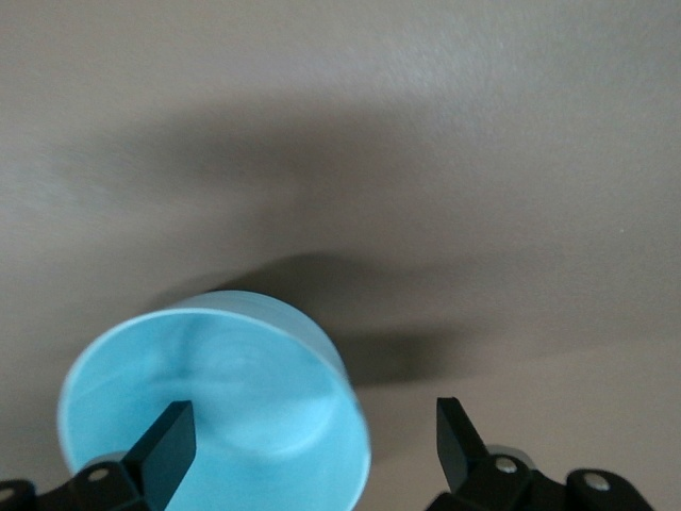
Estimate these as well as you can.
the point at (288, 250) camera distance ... 0.19 m.
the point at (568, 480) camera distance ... 0.10 m.
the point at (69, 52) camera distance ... 0.17 m.
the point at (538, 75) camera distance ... 0.16 m.
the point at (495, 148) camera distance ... 0.17 m.
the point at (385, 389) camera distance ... 0.20 m.
